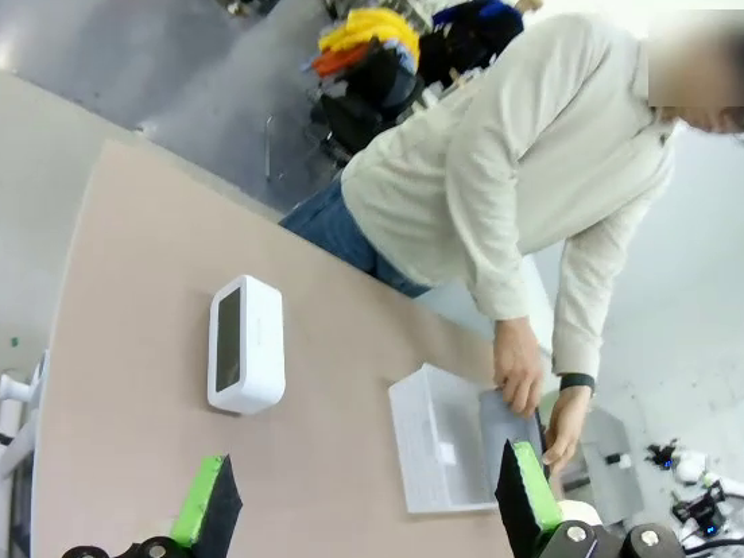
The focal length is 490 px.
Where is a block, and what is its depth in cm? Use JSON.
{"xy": [245, 343], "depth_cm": 46.2}
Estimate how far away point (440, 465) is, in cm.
61.4
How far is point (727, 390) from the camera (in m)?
2.689
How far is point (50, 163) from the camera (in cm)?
140.8
